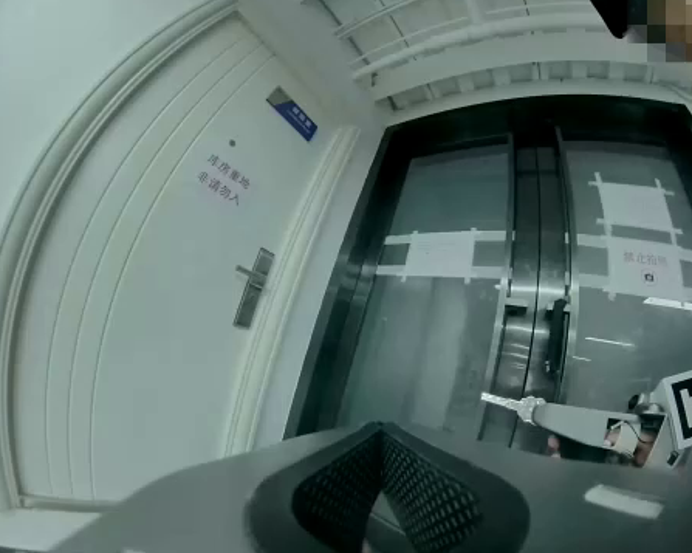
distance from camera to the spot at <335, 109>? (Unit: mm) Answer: ~1192 millimetres
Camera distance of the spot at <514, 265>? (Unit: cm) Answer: ~76.7 centimetres
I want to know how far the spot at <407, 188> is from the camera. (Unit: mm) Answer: ~1354 millimetres
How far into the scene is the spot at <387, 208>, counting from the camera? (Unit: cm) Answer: ~136.5 centimetres
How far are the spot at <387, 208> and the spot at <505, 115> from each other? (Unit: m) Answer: ~0.897 metres
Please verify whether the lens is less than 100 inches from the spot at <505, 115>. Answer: yes
